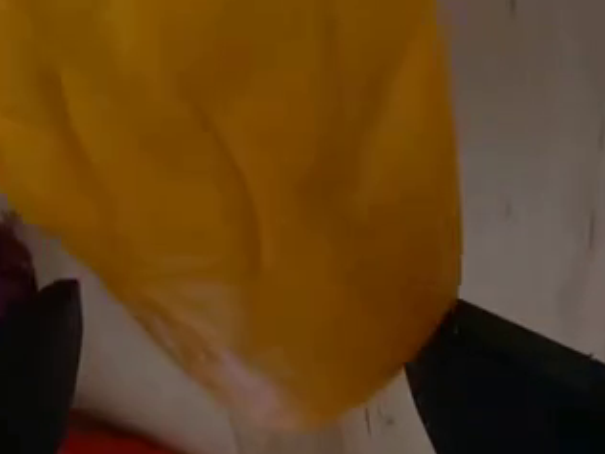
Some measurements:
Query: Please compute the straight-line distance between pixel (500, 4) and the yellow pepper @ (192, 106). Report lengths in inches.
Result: 2.7
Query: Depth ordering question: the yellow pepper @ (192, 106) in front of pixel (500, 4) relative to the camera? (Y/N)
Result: Y
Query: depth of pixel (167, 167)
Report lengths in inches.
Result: 2.8
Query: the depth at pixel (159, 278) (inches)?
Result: 3.1
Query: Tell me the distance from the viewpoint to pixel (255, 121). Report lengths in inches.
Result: 2.8
